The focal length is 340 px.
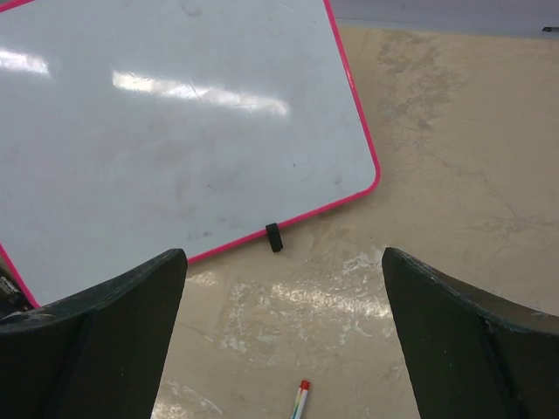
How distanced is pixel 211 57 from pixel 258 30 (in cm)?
5.4

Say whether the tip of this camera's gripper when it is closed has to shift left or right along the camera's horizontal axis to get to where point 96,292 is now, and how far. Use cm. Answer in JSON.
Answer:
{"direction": "left", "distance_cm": 5.0}

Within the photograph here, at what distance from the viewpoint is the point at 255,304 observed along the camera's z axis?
39.1cm

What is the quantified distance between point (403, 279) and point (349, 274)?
0.28 m

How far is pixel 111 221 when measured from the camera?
369 millimetres

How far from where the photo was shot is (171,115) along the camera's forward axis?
0.35 metres

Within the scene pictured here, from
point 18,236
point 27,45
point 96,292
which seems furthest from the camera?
point 18,236

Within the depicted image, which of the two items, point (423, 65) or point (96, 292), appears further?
point (423, 65)

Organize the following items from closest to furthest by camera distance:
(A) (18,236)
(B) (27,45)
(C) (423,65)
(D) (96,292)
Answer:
(D) (96,292) < (B) (27,45) < (A) (18,236) < (C) (423,65)

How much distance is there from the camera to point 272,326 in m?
0.38

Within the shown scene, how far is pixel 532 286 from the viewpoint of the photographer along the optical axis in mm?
372

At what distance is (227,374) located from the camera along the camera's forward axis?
0.37 metres

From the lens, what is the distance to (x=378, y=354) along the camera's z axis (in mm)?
362

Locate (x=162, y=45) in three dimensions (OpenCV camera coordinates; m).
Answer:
(-0.123, -0.169, 0.339)

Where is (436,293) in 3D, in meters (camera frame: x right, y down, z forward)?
(0.043, 0.023, 0.099)

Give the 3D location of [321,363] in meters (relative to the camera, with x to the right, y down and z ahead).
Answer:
(0.038, 0.158, 0.364)

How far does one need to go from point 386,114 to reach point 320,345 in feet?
1.01

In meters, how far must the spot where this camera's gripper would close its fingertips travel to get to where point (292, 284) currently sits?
0.25

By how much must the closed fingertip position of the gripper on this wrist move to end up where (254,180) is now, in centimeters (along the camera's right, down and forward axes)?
(-3.3, -5.6, 22.7)

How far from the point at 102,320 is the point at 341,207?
362mm

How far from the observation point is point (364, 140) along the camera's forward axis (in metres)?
0.38

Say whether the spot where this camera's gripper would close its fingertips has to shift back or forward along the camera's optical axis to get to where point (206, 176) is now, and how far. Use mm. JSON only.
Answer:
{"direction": "forward", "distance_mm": 221}

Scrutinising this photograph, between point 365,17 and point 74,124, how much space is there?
1.444 ft

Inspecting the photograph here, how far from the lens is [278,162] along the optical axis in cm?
37.5

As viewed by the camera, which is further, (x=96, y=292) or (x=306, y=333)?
(x=306, y=333)

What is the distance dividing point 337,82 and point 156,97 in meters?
0.19
